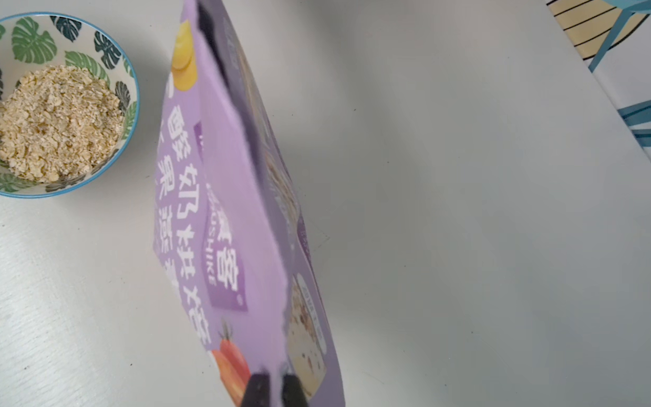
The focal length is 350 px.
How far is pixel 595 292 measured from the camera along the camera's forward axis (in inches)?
15.07

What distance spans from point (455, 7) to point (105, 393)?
0.46m

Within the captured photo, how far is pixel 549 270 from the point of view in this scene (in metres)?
0.37

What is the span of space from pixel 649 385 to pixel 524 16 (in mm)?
360

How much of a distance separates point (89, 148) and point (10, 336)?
0.13 metres

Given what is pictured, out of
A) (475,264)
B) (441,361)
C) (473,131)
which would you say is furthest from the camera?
(473,131)

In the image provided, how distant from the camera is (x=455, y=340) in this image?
32.8cm

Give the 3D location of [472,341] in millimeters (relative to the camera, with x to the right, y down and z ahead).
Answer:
(123, 110, 333)

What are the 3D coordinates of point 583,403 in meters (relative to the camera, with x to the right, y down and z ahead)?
(0.221, 0.162, 0.356)

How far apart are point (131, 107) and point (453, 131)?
0.958 feet

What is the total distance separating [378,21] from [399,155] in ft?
0.43

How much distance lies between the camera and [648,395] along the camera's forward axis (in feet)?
1.24

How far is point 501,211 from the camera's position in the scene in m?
0.37

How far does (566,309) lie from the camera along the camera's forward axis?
36.9 cm

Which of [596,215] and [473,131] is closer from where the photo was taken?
[473,131]

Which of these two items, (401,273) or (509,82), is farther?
(509,82)

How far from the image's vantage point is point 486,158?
0.37m

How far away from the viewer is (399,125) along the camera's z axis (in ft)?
1.14

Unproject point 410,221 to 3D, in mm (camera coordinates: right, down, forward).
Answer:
(73, 14, 334)

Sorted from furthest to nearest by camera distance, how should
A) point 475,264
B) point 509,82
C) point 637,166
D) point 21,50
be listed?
point 637,166 > point 509,82 > point 475,264 > point 21,50

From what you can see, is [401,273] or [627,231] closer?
[401,273]

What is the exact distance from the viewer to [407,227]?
0.33 m

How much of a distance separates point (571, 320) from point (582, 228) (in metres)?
0.09
